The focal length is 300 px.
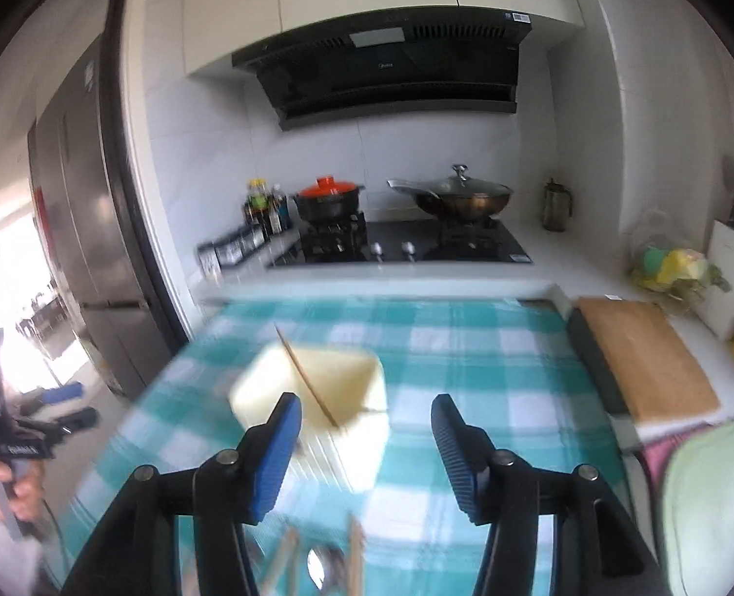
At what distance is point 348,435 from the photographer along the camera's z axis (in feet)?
0.86

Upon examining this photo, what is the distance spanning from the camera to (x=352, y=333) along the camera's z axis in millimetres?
623

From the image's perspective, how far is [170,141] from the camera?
2.279ft

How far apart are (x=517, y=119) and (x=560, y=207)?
38.0 cm

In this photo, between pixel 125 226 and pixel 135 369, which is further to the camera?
pixel 135 369

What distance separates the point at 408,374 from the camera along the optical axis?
1.631ft

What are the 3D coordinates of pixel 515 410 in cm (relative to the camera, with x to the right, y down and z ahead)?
(22.6, 16.6, 39.1)

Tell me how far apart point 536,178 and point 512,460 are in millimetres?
1232

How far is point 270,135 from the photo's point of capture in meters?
1.11

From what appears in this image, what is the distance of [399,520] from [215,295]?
797 millimetres

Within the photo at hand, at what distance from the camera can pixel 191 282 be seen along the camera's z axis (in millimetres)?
852

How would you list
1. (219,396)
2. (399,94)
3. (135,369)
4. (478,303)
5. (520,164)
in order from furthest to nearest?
(135,369)
(520,164)
(399,94)
(478,303)
(219,396)

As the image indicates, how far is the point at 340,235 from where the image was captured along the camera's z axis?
3.139 feet

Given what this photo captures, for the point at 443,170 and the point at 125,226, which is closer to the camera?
the point at 125,226

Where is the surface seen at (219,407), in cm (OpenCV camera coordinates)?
(-26.5, 19.3, 46.5)

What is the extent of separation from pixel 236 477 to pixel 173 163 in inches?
38.92

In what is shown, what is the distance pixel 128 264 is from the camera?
30.58 inches

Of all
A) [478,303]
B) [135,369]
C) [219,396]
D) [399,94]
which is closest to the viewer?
[219,396]

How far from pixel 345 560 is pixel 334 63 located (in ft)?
3.92

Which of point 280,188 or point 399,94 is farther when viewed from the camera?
point 280,188

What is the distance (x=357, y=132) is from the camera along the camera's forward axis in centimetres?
106.5

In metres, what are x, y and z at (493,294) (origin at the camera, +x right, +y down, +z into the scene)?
(0.295, -0.011, 0.656)

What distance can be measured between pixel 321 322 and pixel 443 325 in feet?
0.89
